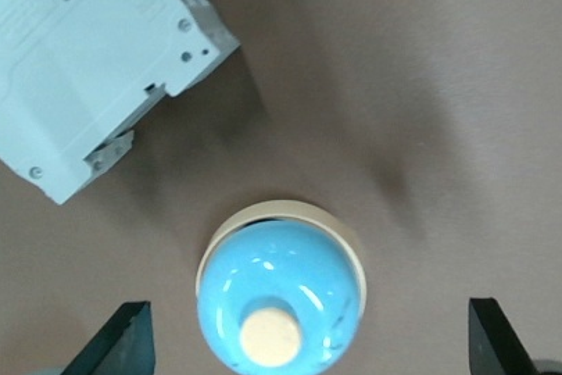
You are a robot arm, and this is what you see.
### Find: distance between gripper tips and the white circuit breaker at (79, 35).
Around 10.7 centimetres to the white circuit breaker at (79, 35).

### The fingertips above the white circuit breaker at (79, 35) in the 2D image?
No.

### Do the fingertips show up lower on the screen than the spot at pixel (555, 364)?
No.

